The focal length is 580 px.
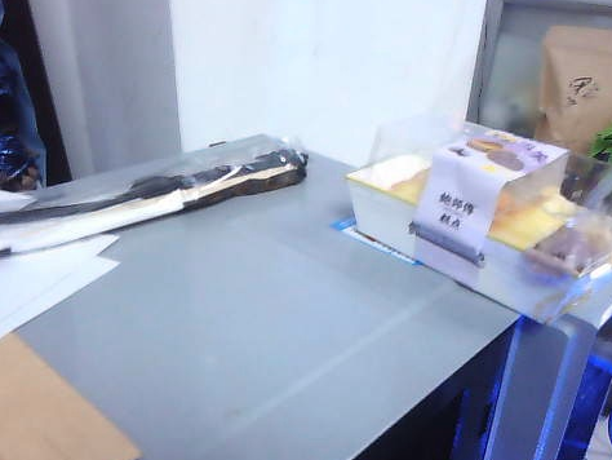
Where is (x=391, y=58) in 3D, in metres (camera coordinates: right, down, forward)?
(0.119, -0.236, 0.817)

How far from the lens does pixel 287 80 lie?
0.684 meters

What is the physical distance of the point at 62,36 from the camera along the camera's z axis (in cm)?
67.1

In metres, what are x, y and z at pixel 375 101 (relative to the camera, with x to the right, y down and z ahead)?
(0.096, -0.179, 0.821)

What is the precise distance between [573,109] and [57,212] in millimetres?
860

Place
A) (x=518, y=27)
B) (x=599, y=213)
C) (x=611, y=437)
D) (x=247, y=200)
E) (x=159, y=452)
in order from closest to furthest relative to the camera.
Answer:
(x=159, y=452)
(x=599, y=213)
(x=247, y=200)
(x=611, y=437)
(x=518, y=27)

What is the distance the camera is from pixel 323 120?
2.475 feet

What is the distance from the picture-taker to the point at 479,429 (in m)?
0.311

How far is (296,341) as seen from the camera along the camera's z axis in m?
0.250

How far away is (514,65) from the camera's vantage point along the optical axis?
110.9 centimetres

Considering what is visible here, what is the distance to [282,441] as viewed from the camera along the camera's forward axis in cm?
20.0

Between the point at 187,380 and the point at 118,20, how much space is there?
1.601ft

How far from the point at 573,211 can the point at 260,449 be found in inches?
7.17

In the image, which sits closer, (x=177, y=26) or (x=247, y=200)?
(x=247, y=200)

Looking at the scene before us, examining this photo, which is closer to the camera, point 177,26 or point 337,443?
point 337,443

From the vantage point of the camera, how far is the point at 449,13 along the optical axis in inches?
34.85

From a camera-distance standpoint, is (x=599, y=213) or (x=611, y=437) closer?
(x=599, y=213)

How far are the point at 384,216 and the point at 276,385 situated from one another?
12.9 cm

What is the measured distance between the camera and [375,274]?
30.3 centimetres

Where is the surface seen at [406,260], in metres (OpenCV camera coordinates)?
(0.055, 0.017, 0.318)

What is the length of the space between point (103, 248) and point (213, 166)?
0.319 feet

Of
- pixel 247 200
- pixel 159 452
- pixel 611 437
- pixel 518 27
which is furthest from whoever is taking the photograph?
pixel 518 27

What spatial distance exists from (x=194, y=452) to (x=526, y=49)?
1075mm
